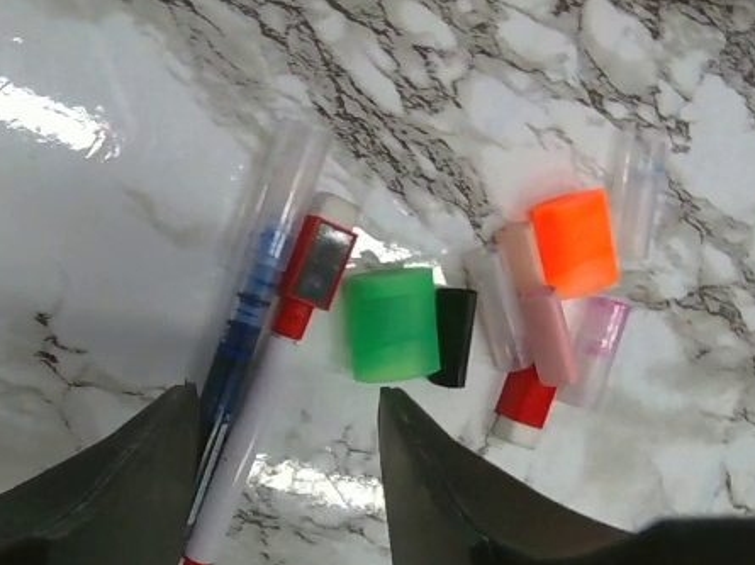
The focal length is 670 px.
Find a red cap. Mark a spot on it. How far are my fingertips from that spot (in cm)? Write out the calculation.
Where the fingertips would meet: pixel (288, 404), depth ≈ 14.9 cm
Red cap: pixel (525, 401), depth ≈ 21.5 cm
Forward = object depth - fingertip depth = 21.5 - 14.9 = 6.6 cm
Right of the fingertips ≈ 7.4 cm
Down from the fingertips ≈ 0.7 cm
Total distance = √(forward² + right² + down²) = √(6.6² + 7.4² + 0.7²) = 9.9 cm
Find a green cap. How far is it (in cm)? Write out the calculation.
Location: (389, 302)
Edge pixels: (385, 269), (400, 380)
Size in pixels = √((400 - 385)² + (380 - 269)²) = 112 px
True size ≈ 3.2 cm
Depth = focal length · true size / size in pixels = 670 · 3.2 / 112 = 19.1 cm
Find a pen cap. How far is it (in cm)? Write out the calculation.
Location: (604, 316)
Edge pixels: (576, 406), (610, 299)
Size in pixels = √((610 - 576)² + (406 - 299)²) = 112 px
True size ≈ 3.8 cm
Depth = focal length · true size / size in pixels = 670 · 3.8 / 112 = 22.7 cm
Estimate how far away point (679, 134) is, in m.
0.235
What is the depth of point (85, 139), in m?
0.162
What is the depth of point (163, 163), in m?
0.170
